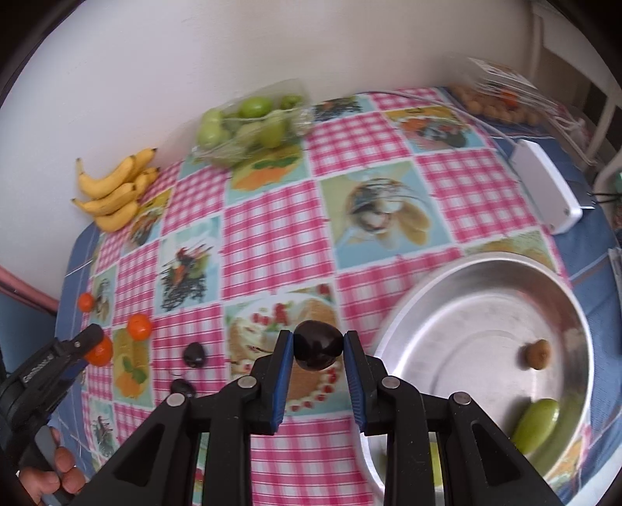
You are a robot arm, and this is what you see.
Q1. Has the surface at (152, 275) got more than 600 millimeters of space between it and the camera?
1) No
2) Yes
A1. 1) No

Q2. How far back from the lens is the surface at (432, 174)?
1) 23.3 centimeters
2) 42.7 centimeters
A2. 1) 23.3 centimeters

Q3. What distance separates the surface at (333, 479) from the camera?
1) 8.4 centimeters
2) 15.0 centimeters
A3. 2) 15.0 centimeters

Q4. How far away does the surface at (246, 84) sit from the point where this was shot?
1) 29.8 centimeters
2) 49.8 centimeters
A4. 1) 29.8 centimeters

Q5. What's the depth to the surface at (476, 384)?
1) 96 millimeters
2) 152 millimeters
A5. 2) 152 millimeters

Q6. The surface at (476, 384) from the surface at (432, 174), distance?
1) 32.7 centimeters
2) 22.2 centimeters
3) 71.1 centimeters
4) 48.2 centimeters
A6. 2) 22.2 centimeters

